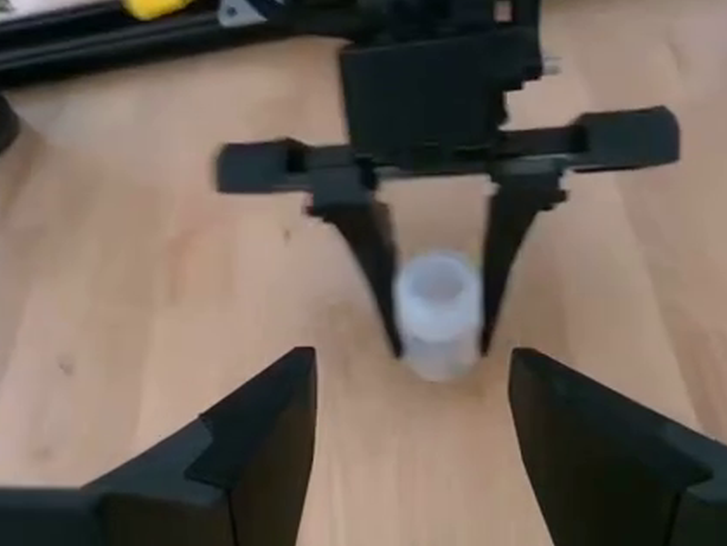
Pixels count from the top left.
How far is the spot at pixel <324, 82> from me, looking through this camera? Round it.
42 centimeters
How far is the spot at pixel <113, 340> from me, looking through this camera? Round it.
33 centimeters
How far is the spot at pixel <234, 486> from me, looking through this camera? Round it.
6 centimeters
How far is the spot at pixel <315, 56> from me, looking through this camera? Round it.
43 centimeters
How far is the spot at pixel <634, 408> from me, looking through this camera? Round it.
8 centimeters
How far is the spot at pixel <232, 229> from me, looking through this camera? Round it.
36 centimeters
